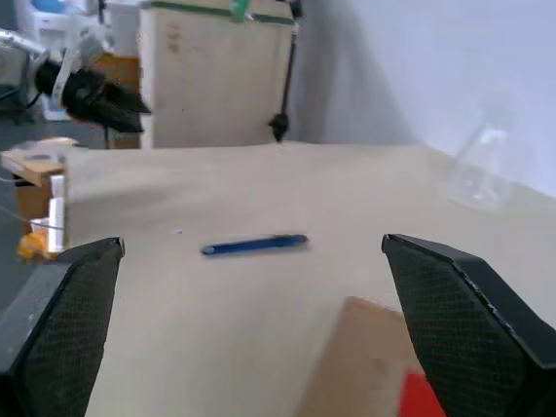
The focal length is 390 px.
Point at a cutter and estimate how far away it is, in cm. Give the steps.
Position in the image: (274, 242)
Endpoints: (200, 250), (307, 238)
Size in pixels = √((307 - 200)² + (250 - 238)²) = 108 px
Physical size ≈ 12.2 cm
Depth = focal length · physical size / size in pixels = 390 · 12.2 / 108 = 44.1 cm
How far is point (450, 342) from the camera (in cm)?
7.3
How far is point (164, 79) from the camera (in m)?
1.002
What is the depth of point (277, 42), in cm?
105.0
